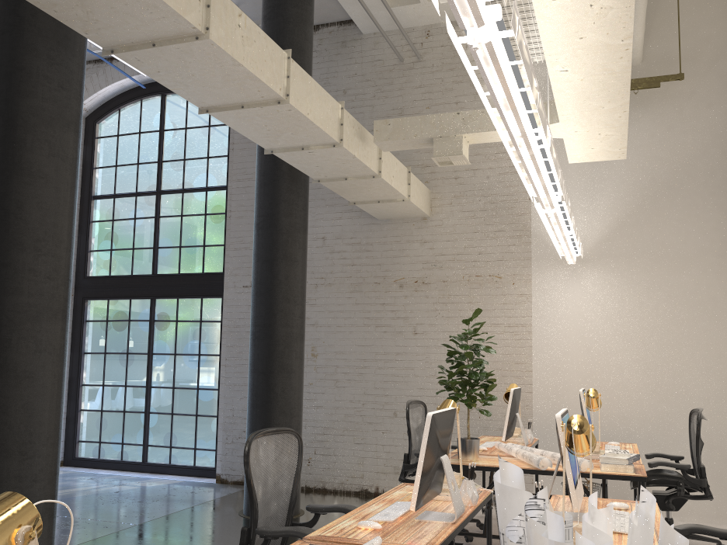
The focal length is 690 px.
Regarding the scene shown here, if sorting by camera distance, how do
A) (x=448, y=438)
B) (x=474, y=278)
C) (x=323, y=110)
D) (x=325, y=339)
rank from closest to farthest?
(x=448, y=438)
(x=323, y=110)
(x=474, y=278)
(x=325, y=339)

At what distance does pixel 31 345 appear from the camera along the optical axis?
3573 mm

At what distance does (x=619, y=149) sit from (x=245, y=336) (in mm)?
4684

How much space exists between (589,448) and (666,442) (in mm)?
4385

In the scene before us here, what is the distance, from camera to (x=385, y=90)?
25.9 feet

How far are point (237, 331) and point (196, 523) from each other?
2.63 meters

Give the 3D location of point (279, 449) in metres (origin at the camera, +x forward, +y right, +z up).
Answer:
(3.52, -0.43, -0.91)

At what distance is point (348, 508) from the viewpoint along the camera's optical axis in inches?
137

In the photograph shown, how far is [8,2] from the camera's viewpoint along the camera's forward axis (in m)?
3.74

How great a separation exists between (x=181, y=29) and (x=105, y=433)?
6954mm

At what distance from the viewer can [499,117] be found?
4982 millimetres

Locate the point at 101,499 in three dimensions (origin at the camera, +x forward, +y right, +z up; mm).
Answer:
(6949, -2646, -2294)

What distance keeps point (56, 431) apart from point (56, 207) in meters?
1.20

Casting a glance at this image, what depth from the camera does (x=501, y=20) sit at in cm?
218

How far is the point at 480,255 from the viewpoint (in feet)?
23.8

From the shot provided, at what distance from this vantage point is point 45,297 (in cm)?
365

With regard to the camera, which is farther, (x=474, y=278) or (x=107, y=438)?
(x=107, y=438)

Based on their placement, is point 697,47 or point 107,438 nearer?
point 697,47

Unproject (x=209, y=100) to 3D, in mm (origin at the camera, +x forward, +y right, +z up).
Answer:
(4271, -946, 1056)

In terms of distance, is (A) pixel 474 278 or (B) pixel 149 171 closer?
(A) pixel 474 278

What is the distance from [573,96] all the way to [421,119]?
1.24 metres

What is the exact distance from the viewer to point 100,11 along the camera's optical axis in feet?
10.5

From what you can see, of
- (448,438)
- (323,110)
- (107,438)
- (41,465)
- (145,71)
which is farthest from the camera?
(107,438)
